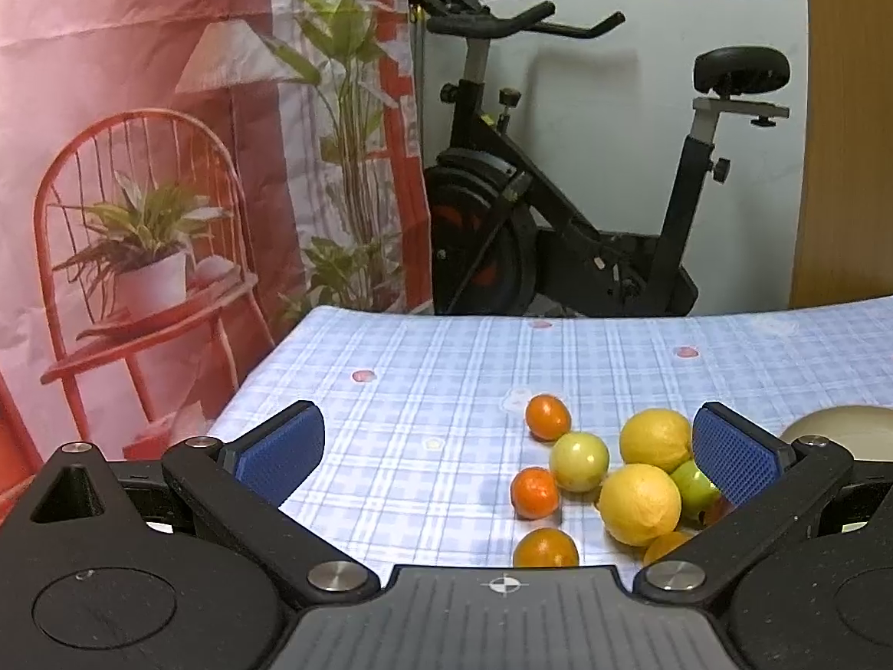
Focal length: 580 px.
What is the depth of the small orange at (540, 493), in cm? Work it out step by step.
Actual size ≈ 3.4 cm
Opposite edges: (510, 493), (558, 493)
Apparent size = 558 − 510 = 48 px
Distance from the camera = focal length × actual size / apparent size = 580 × 3.4 / 48 = 41.1 cm
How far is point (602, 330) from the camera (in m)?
0.674
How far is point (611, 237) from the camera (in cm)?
125.3
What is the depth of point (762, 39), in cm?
122.3
